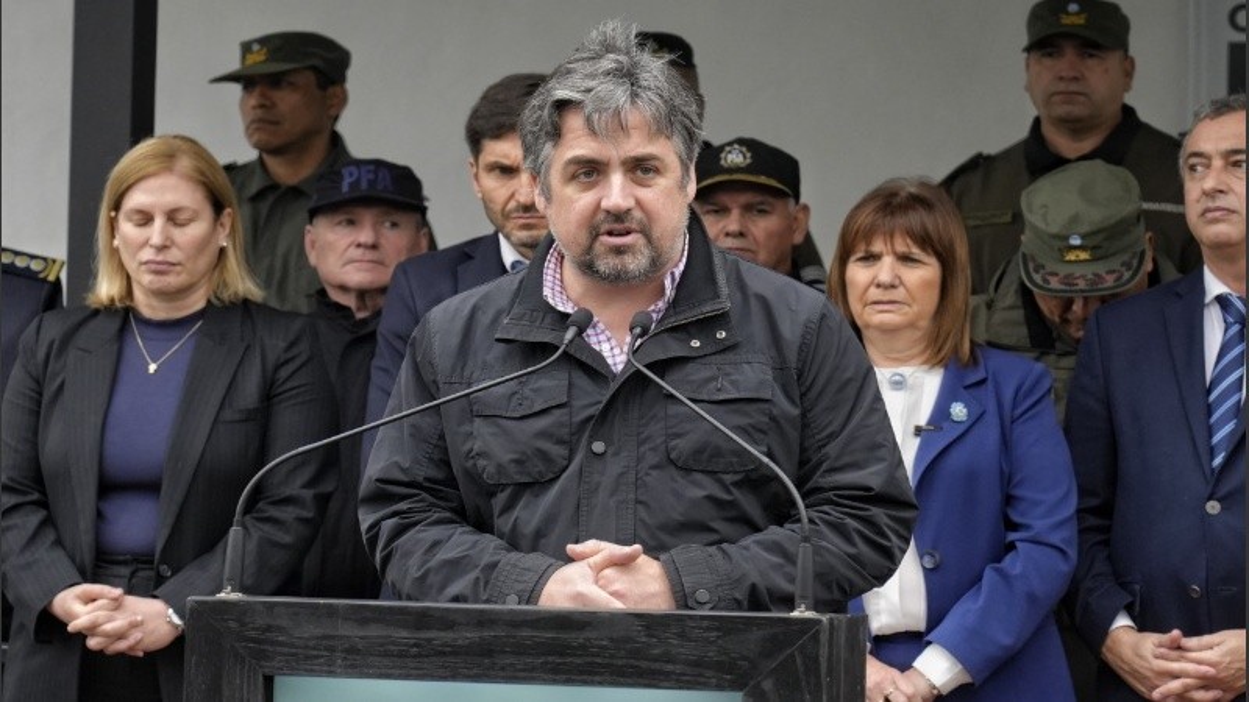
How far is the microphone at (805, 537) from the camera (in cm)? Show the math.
Edge pixels: (634, 321), (814, 597)
Physical size across the line of sight ≈ 38.1 cm
Size in the image = sqrt((814 - 634)^2 + (597 - 321)^2) = 330 px
Focal length ≈ 3920 px
Distance = focal length * physical size / size in the image = 3920 * 38.1 / 330 = 452.6 cm
